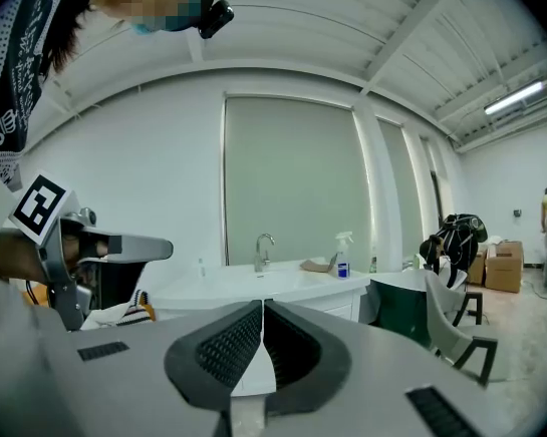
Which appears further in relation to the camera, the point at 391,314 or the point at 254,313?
the point at 391,314

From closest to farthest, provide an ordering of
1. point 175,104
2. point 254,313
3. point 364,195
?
point 254,313, point 175,104, point 364,195

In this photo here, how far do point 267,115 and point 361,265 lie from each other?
1.87 m

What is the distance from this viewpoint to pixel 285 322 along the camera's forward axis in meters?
0.08

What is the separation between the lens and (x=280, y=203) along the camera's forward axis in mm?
1326

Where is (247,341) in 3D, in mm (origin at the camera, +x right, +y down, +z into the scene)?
(-16, 79, 79)

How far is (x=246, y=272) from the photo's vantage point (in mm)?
991

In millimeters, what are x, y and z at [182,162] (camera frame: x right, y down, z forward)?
(-710, -444, 1029)

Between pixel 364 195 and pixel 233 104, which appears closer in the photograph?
pixel 233 104

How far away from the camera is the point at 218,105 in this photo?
1.16m

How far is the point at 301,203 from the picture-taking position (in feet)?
4.50

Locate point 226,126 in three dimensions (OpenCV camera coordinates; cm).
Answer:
(-44.6, -89.6, 129.7)

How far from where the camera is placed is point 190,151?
105.2 centimetres

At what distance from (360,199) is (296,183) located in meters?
0.76

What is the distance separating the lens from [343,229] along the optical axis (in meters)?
1.45

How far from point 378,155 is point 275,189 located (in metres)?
1.24

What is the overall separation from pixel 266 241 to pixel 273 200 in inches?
13.96

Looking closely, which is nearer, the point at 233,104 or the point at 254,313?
the point at 254,313

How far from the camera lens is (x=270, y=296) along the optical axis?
1.831 ft

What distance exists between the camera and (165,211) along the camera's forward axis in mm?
961

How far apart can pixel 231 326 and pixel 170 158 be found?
1349 mm

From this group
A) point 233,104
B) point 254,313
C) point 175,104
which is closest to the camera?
point 254,313

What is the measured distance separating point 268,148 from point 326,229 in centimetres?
94.0
